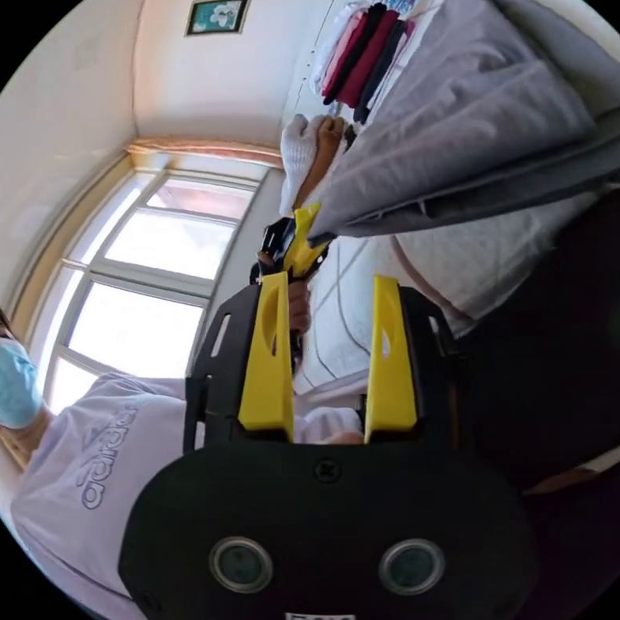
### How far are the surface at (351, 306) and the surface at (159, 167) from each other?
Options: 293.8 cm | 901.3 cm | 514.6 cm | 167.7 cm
293.8 cm

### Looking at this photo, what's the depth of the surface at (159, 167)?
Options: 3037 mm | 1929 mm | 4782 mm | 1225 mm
1929 mm

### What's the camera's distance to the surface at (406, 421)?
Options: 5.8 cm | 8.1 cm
5.8 cm

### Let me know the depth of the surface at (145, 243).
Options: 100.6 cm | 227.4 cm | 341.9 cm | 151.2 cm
151.2 cm

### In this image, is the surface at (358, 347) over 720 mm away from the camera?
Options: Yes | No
No

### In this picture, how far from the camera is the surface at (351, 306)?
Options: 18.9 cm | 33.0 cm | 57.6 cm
33.0 cm

